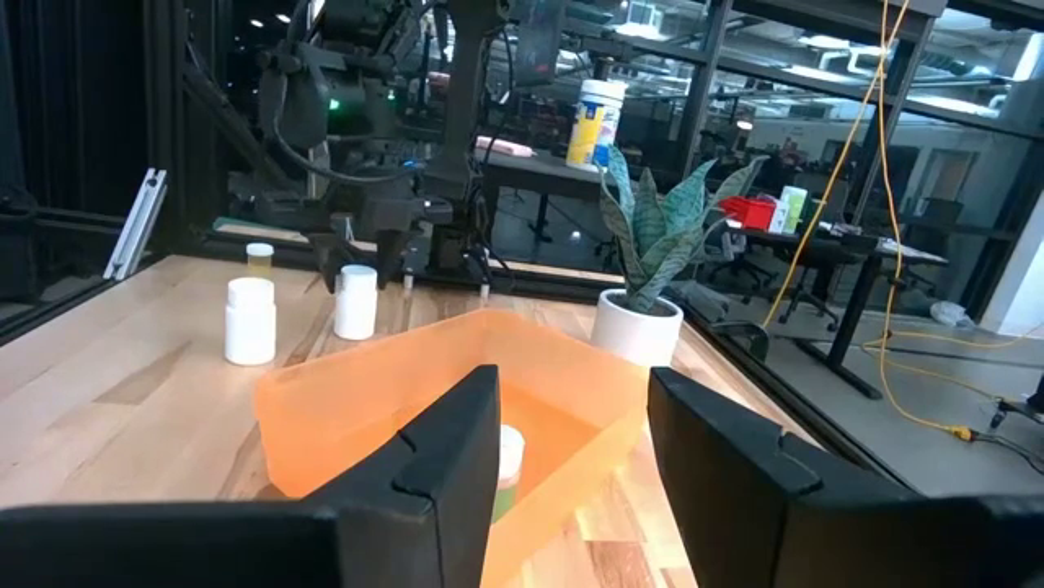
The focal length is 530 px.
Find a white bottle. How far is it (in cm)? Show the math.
Position in the image: (252, 291)
Edges: (250, 278), (250, 365)
Apparent size = 365 - 278 = 87 px
Real size ≈ 7.5 cm
Depth = focal length · real size / apparent size = 530 · 7.5 / 87 = 45.7 cm
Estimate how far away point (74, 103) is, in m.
2.029
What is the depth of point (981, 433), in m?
2.394
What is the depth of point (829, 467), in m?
0.064
